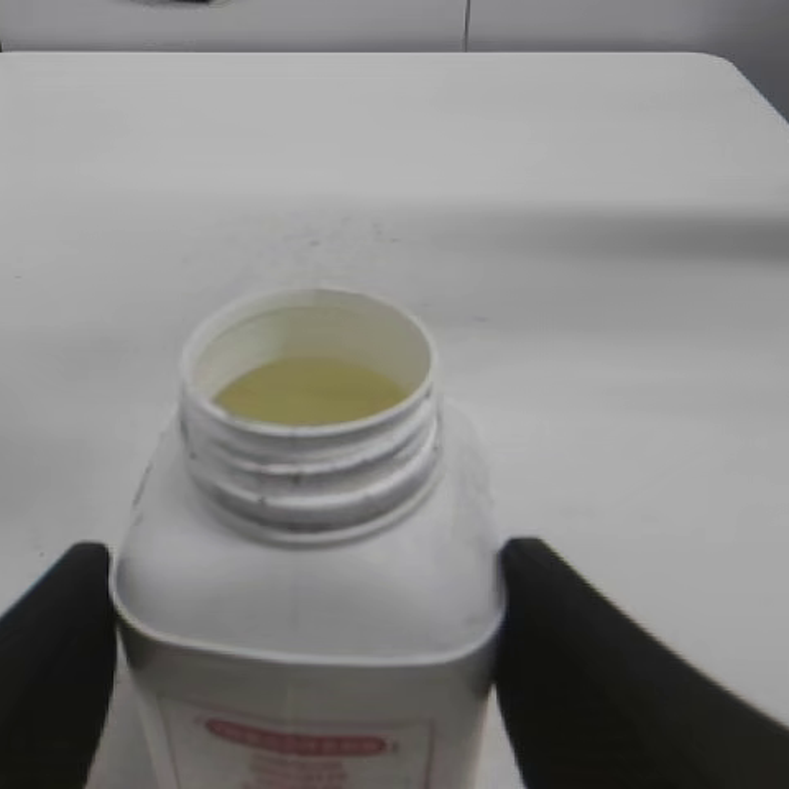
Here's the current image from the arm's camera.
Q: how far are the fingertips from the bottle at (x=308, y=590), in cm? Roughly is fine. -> Approx. 2 cm
